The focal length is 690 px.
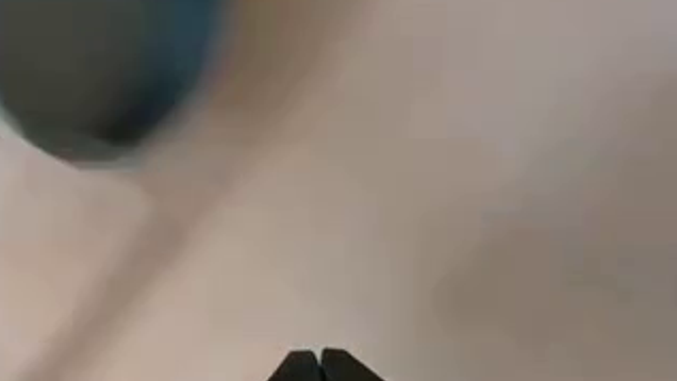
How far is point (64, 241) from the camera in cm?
16.2

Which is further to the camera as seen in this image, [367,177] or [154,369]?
[154,369]

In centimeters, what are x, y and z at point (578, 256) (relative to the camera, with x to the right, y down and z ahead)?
(3.9, 1.1, 11.9)

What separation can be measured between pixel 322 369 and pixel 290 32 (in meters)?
0.07

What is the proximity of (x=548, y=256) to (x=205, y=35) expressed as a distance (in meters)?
0.08

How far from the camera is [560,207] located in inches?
4.72

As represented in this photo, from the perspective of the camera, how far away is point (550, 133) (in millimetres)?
120

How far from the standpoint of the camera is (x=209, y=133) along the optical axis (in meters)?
0.14

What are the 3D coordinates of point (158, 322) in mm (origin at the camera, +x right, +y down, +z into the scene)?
(-41, 30, 153)

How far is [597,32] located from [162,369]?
110 mm

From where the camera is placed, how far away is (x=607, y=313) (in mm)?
118

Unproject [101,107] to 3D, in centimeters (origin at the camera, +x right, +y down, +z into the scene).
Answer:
(-4.5, -1.6, 12.9)

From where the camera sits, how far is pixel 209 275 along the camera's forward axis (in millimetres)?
147

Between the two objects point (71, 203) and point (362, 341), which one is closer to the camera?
point (362, 341)

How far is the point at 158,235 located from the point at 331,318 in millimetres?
44

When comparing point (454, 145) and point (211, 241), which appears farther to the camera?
point (211, 241)

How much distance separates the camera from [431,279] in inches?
5.07

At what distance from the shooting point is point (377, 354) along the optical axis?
0.439 feet

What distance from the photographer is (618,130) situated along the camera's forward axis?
0.381ft
